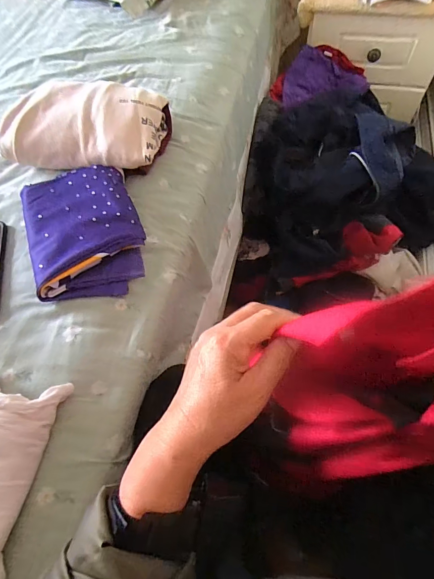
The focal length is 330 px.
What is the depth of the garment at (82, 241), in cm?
46.8
